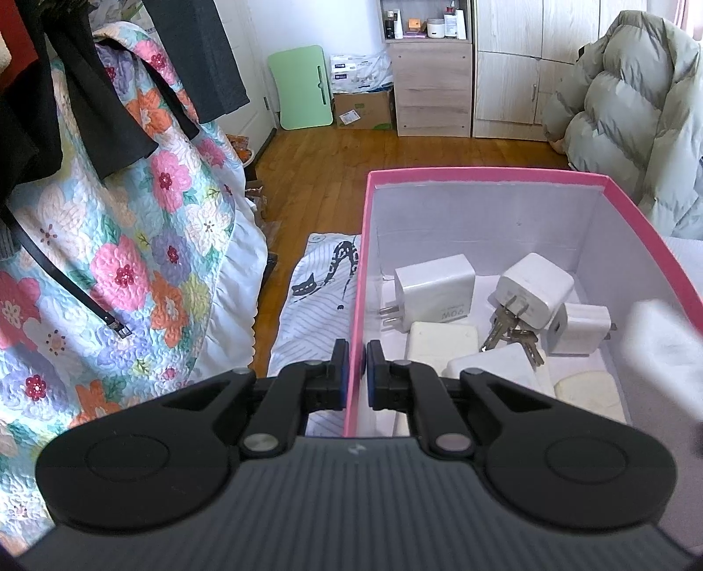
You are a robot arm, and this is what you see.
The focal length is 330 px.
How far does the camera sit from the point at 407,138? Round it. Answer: Approx. 185 cm.
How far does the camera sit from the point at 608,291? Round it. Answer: Approx. 21 cm.
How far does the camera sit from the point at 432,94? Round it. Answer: Approx. 163 cm.
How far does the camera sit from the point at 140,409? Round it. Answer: Approx. 6 cm.
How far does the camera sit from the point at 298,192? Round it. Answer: Approx. 159 cm.
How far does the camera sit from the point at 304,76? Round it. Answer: Approx. 190 cm.
